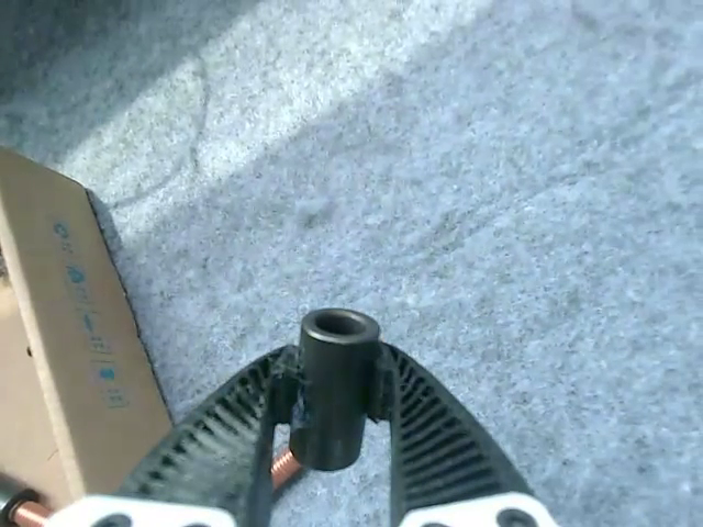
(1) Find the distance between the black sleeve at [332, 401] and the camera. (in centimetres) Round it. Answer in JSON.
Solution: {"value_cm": 11}
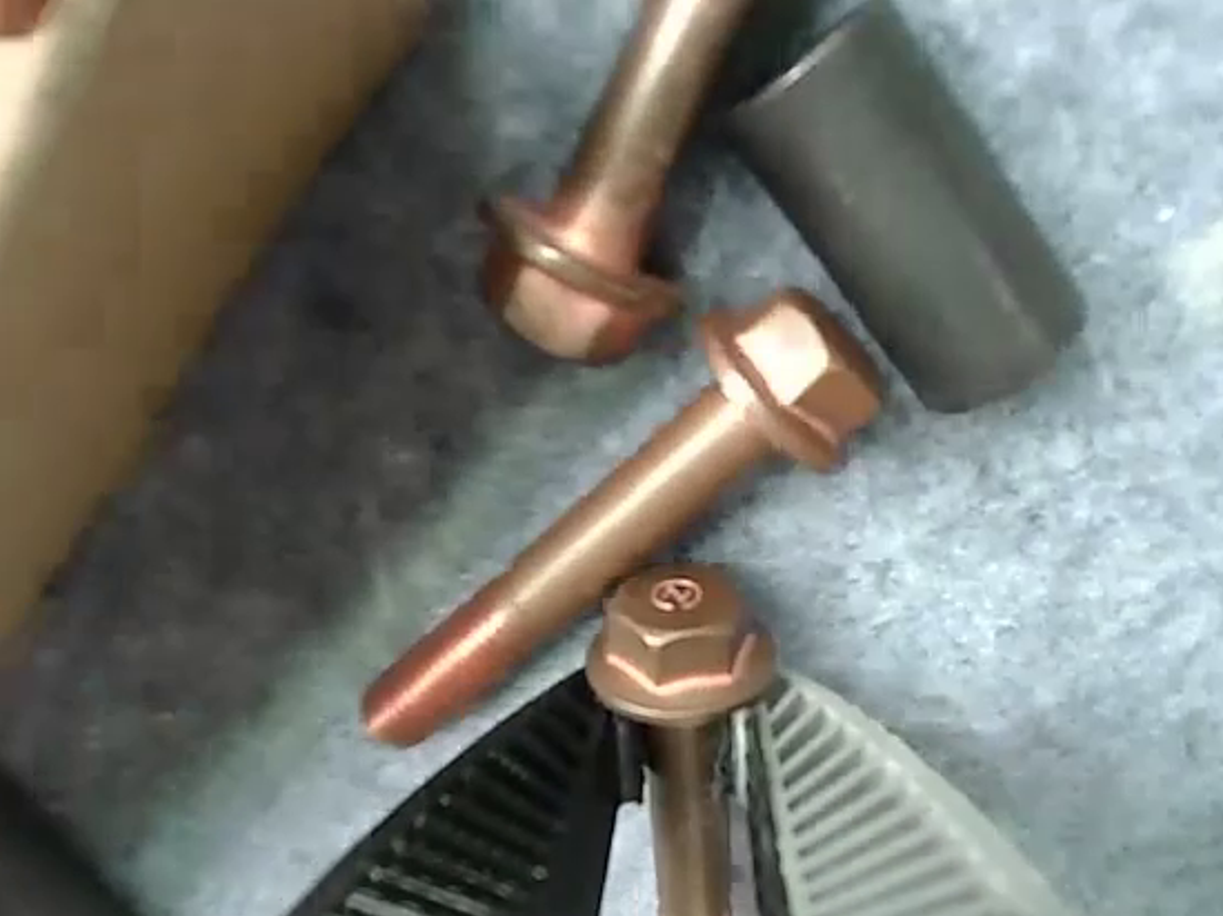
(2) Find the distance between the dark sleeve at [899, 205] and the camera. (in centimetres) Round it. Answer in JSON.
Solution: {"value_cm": 10}
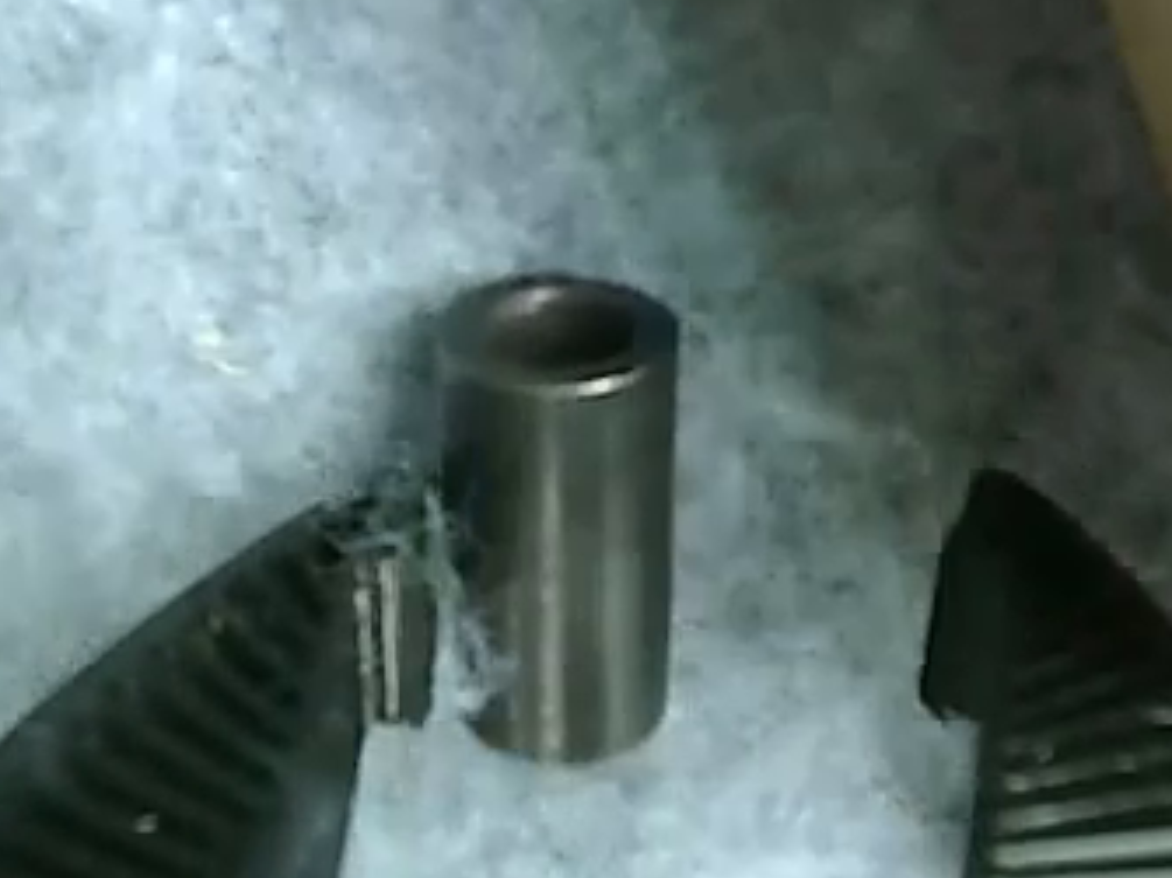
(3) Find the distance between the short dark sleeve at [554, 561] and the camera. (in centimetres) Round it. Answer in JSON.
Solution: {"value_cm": 11}
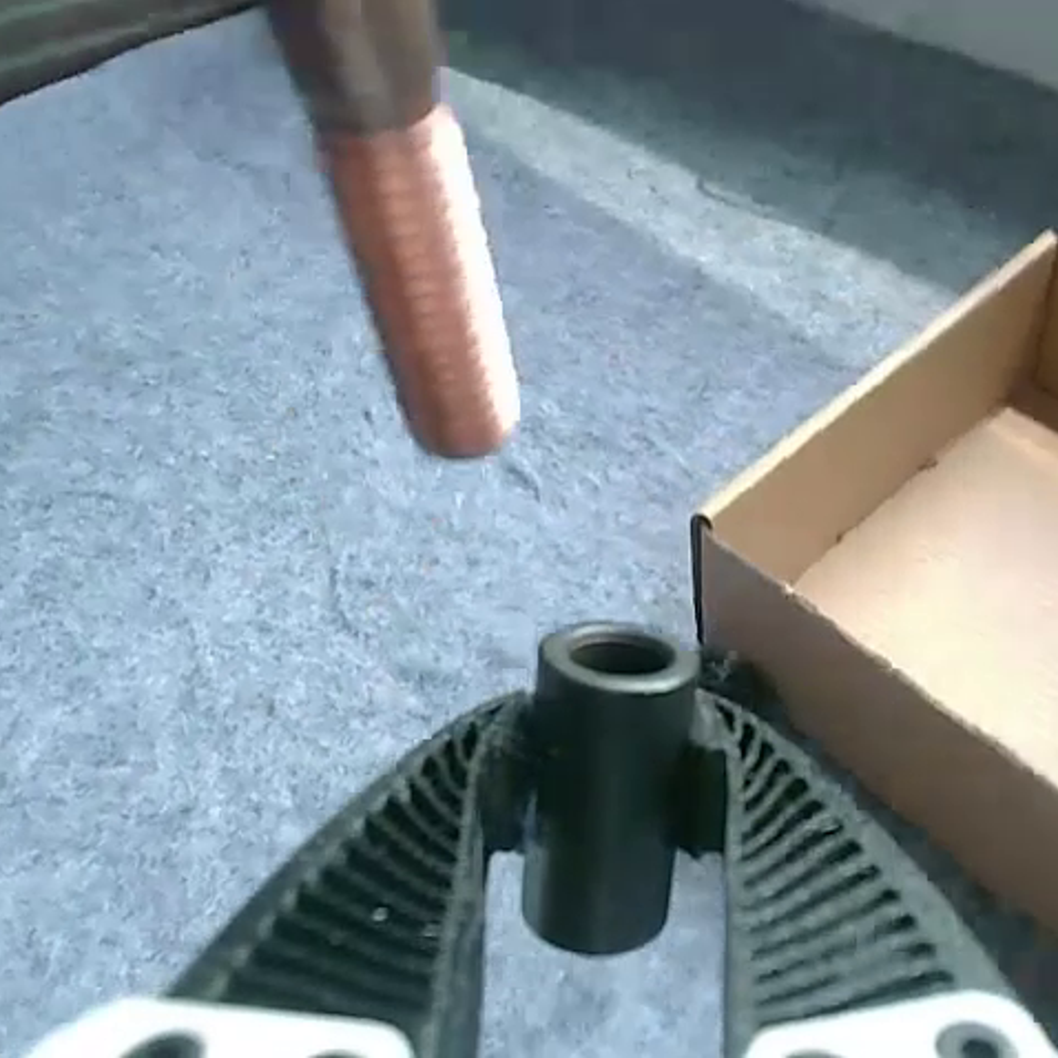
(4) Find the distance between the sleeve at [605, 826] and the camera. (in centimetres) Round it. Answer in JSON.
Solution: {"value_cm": 12}
